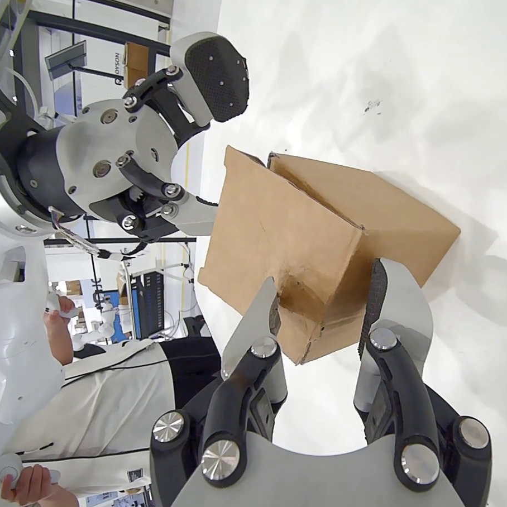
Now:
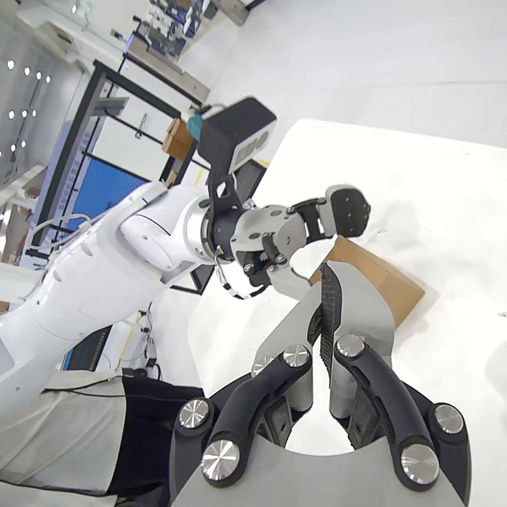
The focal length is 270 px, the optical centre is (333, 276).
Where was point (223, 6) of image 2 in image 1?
out of view
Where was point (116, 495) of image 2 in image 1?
hidden
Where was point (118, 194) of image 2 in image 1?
hidden
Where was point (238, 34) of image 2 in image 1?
out of view
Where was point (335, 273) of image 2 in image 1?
moved
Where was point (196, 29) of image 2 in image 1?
out of view
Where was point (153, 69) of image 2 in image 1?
out of view
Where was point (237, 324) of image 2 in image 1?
hidden
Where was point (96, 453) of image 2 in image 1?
[155, 415]
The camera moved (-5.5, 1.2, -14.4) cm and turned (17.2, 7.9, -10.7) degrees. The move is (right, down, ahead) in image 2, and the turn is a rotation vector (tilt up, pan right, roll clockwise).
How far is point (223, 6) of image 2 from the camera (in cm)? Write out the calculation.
Same point in image 1: out of view, so can't triangulate
Depth ~ 304.4 cm
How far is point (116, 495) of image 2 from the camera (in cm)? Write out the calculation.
Same point in image 1: hidden, so can't triangulate
Depth ~ 69.8 cm
